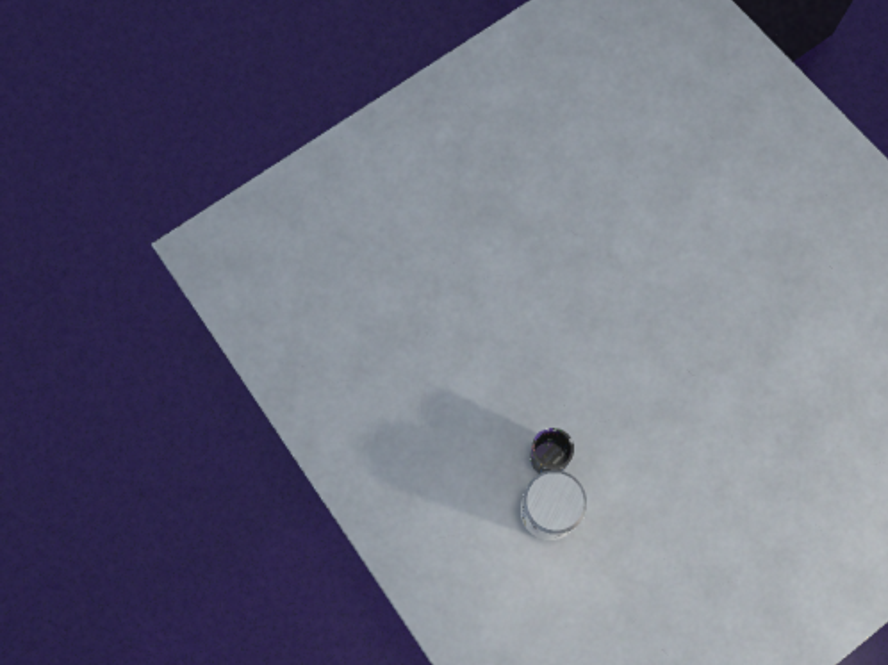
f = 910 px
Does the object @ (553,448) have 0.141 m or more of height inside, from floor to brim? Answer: no
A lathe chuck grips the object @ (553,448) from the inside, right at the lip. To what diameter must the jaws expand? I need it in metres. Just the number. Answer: 0.045
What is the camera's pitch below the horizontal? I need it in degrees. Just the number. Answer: 73
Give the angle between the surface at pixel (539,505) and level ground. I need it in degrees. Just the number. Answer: 0
